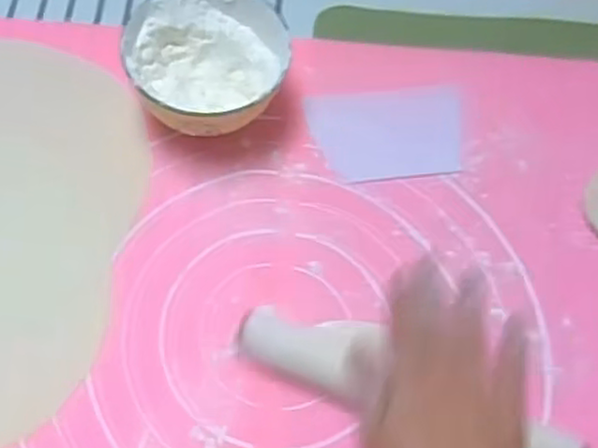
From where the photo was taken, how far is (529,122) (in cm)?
55.5

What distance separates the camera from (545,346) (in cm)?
48.0

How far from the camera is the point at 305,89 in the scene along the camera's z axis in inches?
22.38

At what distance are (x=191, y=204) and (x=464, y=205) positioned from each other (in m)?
0.193

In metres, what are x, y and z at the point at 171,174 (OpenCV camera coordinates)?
(-0.095, -0.036, 0.520)

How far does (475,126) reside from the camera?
558mm

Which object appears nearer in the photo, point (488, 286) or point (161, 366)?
point (161, 366)

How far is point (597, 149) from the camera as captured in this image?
1.798 ft

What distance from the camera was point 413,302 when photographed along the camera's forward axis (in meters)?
0.443

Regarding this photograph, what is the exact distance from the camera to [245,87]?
0.523m

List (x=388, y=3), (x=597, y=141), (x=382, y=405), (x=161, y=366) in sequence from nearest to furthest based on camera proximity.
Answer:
(x=382, y=405), (x=161, y=366), (x=597, y=141), (x=388, y=3)

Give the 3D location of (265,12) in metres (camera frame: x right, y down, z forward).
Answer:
(-0.026, -0.150, 0.522)

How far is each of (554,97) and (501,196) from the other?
0.273ft

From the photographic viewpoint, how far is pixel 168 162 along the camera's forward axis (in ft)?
1.718

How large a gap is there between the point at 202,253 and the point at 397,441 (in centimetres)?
18.4

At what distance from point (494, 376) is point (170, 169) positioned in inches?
10.30

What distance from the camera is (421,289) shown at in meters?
0.449

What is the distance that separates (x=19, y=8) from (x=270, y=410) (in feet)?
1.311

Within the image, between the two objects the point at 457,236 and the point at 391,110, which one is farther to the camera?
the point at 391,110

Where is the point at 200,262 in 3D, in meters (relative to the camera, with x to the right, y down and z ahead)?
(-0.069, 0.027, 0.486)

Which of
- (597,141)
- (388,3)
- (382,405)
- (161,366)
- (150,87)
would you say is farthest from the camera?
(388,3)

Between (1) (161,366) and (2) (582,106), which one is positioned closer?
(1) (161,366)

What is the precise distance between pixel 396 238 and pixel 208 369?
6.30 inches
